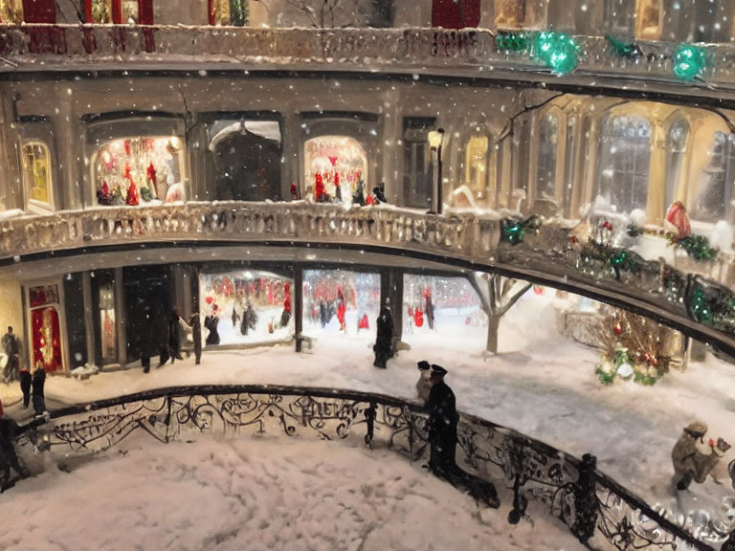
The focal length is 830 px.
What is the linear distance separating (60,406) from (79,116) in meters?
8.06

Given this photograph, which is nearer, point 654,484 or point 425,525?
point 425,525

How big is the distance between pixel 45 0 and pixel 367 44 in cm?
841

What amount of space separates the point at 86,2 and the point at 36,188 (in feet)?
17.7

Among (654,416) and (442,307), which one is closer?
(654,416)

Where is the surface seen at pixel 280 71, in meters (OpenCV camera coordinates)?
(-2.31, -5.45, 22.23)

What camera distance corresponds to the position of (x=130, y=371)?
82.7 feet

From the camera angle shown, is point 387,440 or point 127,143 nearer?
point 387,440

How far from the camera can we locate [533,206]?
83.6ft

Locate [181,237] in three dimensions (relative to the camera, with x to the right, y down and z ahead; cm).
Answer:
(-523, -106, 2339)

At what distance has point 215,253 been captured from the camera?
1003 inches

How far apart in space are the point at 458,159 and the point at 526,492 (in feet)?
42.2

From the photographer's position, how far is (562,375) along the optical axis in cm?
2476

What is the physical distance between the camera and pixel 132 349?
25.7m

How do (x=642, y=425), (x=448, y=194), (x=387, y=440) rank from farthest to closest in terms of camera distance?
(x=448, y=194) > (x=642, y=425) > (x=387, y=440)

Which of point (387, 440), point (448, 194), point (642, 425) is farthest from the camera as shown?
point (448, 194)

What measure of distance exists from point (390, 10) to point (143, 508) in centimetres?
1637

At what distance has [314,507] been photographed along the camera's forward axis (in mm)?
14070

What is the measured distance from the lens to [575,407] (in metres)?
22.5

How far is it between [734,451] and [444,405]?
943 centimetres

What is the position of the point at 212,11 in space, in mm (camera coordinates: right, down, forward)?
(-4401, -7506, 23726)

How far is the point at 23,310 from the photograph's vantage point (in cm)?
2388

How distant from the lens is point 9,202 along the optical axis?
23159 millimetres
